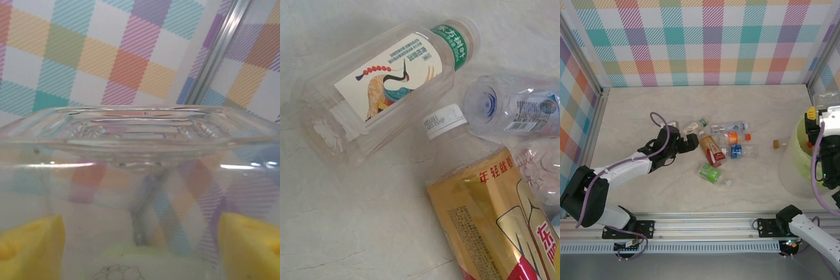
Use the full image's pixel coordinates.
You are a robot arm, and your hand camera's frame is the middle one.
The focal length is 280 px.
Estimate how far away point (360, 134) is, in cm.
15.0
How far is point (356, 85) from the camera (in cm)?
15.1
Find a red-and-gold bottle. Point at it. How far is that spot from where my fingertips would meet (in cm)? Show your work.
Where the fingertips would meet: pixel (415, 251), depth ≈ 9.3 cm
Red-and-gold bottle: pixel (502, 237), depth ≈ 17.1 cm
Ahead = object depth - fingertip depth = 17.1 - 9.3 = 7.8 cm
Right of the fingertips ≈ 5.4 cm
Down from the fingertips ≈ 2.1 cm
Straight-line distance = √(ahead² + right² + down²) = √(7.8² + 5.4² + 2.1²) = 9.7 cm
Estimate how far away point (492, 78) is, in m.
0.227
